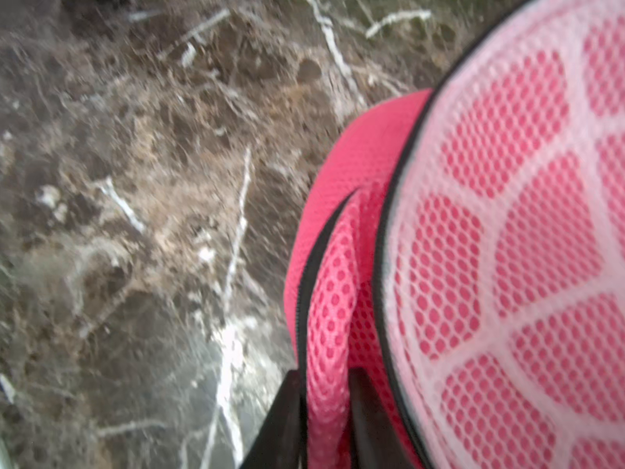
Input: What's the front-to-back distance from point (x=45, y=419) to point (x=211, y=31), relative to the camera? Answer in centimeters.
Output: 4.1 cm
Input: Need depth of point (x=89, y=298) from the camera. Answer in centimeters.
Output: 14.9 cm
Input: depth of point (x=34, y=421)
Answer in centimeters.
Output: 13.8 cm
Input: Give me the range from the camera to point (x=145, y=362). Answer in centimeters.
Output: 13.7 cm
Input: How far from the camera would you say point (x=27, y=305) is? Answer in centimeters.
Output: 15.3 cm
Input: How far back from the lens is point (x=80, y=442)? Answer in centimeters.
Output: 13.3 cm
